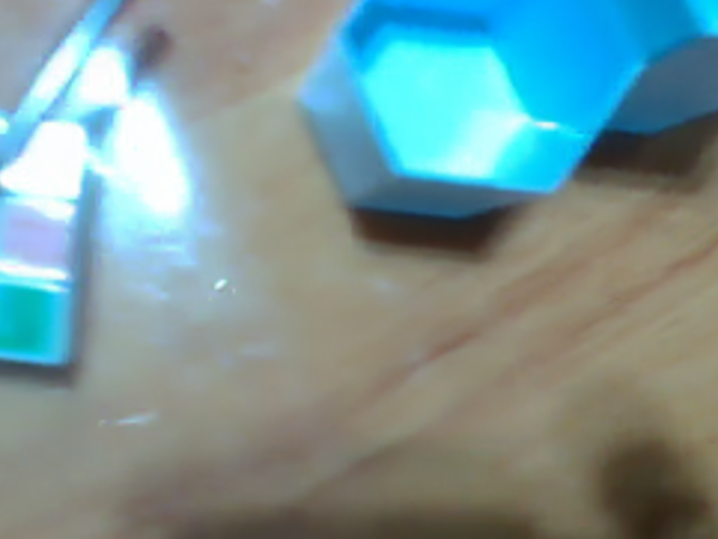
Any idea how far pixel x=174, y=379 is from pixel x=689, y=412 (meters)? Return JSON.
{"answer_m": 0.139}
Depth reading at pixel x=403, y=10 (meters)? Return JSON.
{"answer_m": 0.359}
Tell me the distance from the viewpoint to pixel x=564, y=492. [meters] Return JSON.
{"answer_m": 0.367}
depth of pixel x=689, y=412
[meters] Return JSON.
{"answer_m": 0.373}
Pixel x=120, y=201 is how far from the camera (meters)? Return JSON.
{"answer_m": 0.351}
